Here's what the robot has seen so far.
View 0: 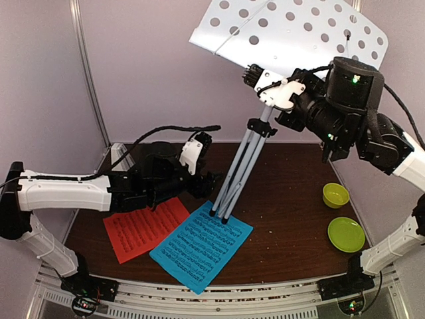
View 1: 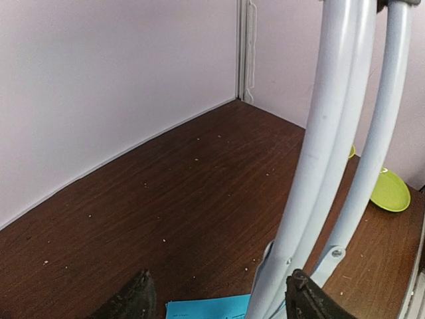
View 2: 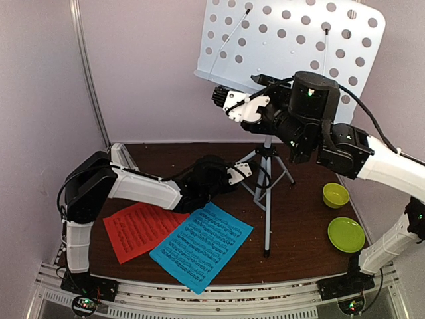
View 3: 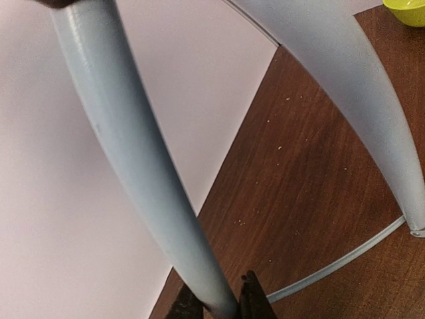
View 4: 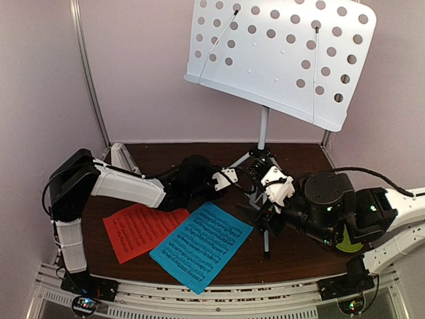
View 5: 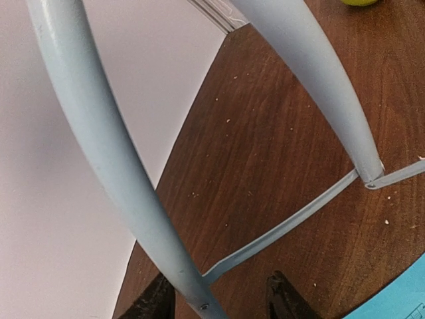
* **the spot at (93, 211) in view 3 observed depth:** 0.405 m
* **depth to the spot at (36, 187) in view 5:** 0.337 m
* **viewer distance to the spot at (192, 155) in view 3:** 0.493 m
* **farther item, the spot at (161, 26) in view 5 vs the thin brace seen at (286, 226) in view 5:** The spot at (161, 26) in view 5
